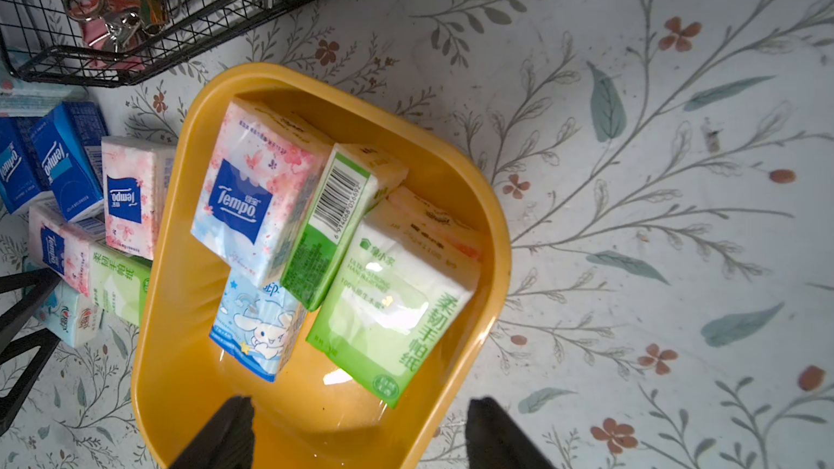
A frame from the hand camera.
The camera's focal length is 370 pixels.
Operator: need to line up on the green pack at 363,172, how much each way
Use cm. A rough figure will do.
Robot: Left by 0 centimeters / up by 3 centimeters
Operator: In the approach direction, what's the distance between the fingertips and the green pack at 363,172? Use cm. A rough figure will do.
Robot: 9 centimeters
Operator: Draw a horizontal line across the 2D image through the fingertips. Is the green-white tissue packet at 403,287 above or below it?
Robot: Above
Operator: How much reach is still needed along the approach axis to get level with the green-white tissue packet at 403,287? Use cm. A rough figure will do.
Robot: 6 centimeters
